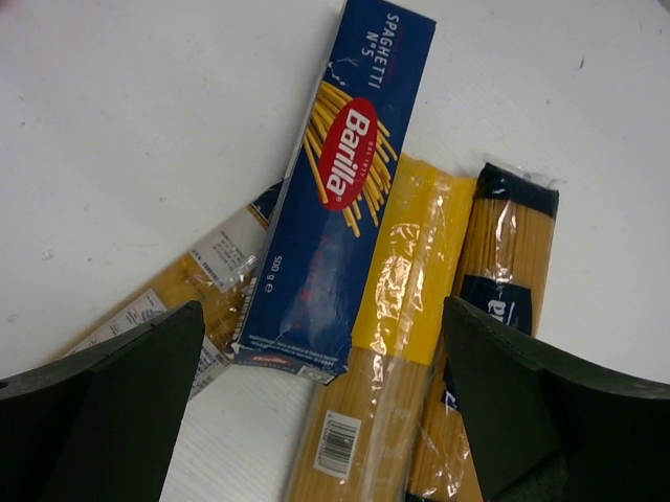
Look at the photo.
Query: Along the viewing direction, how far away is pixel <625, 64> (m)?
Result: 0.386 m.
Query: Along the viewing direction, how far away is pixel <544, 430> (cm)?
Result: 7.6 cm.
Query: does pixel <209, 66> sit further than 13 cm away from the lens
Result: Yes.
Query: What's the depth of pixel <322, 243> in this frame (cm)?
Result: 25.1 cm.
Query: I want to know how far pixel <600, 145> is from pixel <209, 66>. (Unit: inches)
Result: 13.5 in.
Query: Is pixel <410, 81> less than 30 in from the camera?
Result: Yes.
